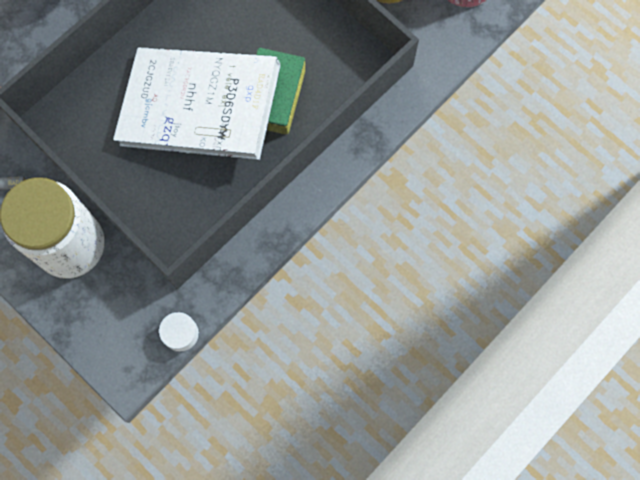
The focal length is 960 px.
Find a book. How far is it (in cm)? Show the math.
Location: (198, 102)
Opposite edges: (126, 94), (269, 108)
Span in pixels = sqrt((269 - 126)**2 + (108 - 94)**2) = 144 px
Real span ~ 18.0 cm
Depth = focal length * real span / span in pixels = 960 * 18.0 / 144 = 120.0 cm
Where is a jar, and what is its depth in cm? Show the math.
Location: (51, 227)
Opposite edges: (25, 254), (79, 201)
Span in pixels = sqrt((79 - 25)**2 + (254 - 201)**2) = 76 px
Real span ~ 7.9 cm
Depth = focal length * real span / span in pixels = 960 * 7.9 / 76 = 99.8 cm
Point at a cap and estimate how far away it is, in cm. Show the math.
Location: (178, 331)
Opposite edges: (165, 318), (192, 345)
Span in pixels = sqrt((192 - 165)**2 + (345 - 318)**2) = 38 px
Real span ~ 4.4 cm
Depth = focal length * real span / span in pixels = 960 * 4.4 / 38 = 111.2 cm
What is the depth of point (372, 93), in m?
1.135
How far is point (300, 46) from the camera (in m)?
1.192
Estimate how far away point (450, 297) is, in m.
1.810
